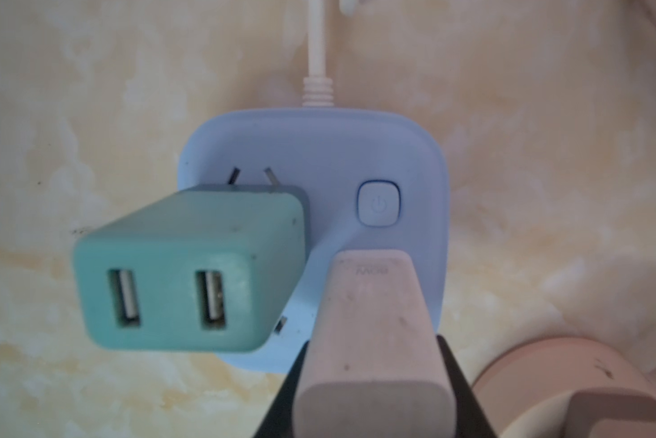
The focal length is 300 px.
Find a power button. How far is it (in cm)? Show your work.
Pixel: (377, 203)
Endpoints: (377, 226), (379, 181)
Span in pixels = sqrt((379 - 377)^2 + (226 - 181)^2) = 45 px
Real span ≈ 1.4 cm
Distance from the camera = focal length * real span / span in pixels = 300 * 1.4 / 45 = 9.3 cm
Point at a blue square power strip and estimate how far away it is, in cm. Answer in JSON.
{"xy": [317, 149], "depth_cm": 9.3}
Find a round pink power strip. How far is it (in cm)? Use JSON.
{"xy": [550, 362], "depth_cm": 13.7}
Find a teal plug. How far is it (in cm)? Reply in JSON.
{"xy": [187, 270], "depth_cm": 6.2}
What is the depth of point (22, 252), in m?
0.131
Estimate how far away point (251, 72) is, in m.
0.116
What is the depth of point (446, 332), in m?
0.145
